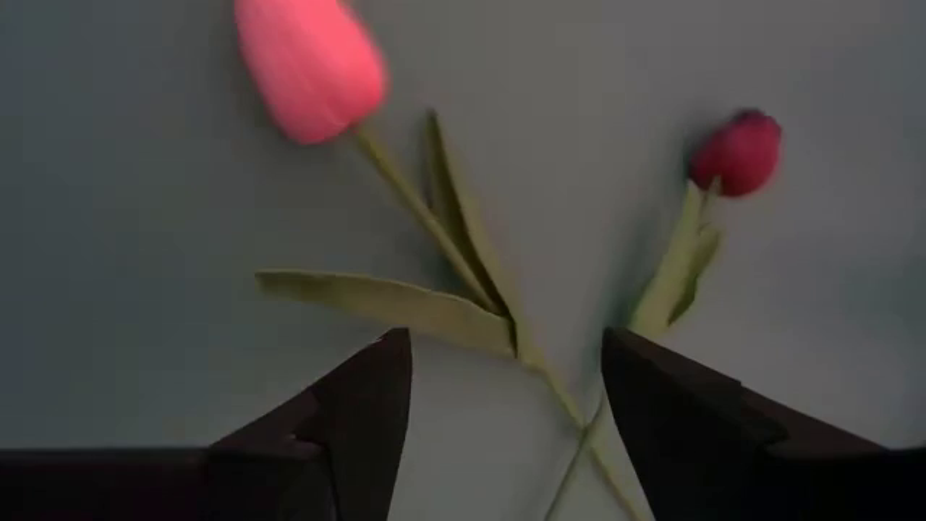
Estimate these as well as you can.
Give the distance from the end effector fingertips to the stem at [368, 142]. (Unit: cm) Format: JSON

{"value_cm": 7.0}

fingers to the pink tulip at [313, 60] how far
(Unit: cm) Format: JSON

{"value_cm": 8.0}

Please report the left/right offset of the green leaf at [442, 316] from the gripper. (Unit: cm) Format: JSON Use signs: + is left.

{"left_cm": 1.7}

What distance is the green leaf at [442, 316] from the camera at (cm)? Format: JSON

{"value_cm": 13.8}

